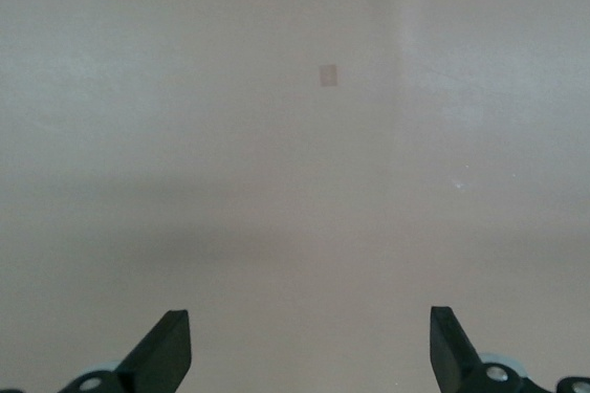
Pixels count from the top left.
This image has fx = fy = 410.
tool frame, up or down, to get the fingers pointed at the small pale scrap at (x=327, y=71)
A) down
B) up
B
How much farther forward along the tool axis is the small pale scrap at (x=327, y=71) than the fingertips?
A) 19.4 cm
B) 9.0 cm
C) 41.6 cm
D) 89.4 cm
C
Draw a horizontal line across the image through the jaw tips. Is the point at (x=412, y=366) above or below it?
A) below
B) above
A
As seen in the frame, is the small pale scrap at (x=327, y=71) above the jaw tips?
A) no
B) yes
B
